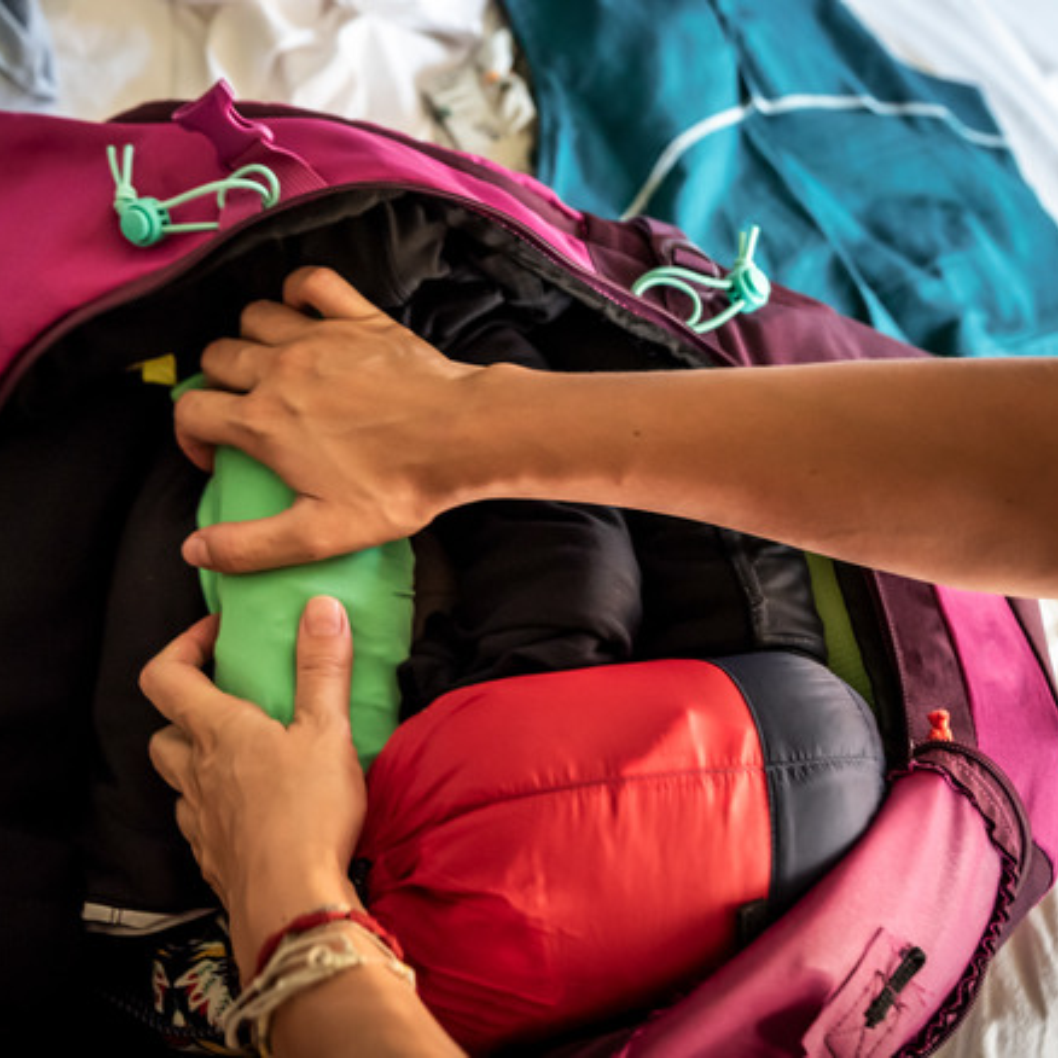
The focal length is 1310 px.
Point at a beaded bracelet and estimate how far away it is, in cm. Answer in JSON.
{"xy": [324, 919], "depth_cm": 63.8}
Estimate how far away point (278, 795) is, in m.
0.679
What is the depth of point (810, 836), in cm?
67.3
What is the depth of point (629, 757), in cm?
65.2
